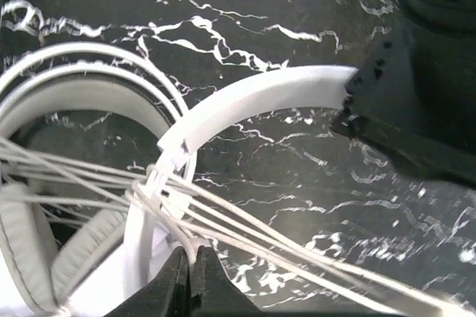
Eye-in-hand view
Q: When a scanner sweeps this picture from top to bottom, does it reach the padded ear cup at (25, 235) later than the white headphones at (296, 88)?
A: yes
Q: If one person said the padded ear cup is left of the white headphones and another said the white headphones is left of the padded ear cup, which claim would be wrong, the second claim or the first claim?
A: the second claim
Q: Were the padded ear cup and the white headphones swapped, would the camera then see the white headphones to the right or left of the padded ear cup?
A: left
